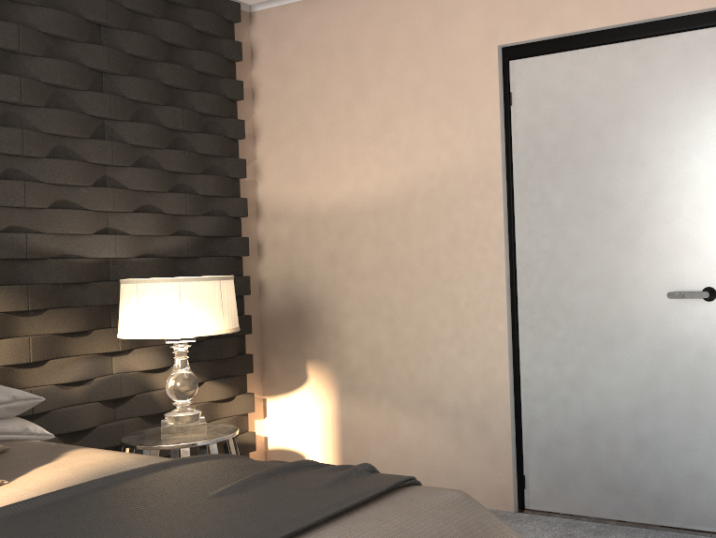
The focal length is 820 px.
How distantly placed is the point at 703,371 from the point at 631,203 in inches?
29.5

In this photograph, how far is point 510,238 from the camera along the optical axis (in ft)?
12.0

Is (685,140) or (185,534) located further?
(685,140)

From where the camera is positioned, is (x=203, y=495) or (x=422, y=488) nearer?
(x=203, y=495)

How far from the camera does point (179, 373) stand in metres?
3.43

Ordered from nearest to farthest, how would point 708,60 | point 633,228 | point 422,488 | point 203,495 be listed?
point 203,495 < point 422,488 < point 708,60 < point 633,228

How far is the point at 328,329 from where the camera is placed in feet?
14.0

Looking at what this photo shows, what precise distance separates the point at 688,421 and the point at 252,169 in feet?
8.44

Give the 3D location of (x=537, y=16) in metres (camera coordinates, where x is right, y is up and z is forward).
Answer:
(0.78, 1.10, 3.52)

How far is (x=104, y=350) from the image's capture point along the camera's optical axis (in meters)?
3.65

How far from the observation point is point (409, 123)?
155 inches

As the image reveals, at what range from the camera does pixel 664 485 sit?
3.28 meters

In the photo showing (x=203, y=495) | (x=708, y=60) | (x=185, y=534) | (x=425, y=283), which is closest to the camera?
(x=185, y=534)

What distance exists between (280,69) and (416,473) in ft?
7.15

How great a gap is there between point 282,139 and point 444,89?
3.28ft

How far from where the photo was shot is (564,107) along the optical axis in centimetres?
351

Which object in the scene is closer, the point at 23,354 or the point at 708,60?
the point at 708,60

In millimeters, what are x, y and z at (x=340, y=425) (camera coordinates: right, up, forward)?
(-86, -792, 4223)

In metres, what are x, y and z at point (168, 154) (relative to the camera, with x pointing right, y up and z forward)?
(-0.86, 0.53, 3.96)

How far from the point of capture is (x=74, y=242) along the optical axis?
11.8 feet

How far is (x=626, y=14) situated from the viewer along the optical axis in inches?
129

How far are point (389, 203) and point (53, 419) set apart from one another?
5.60ft

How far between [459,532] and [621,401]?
5.90 feet
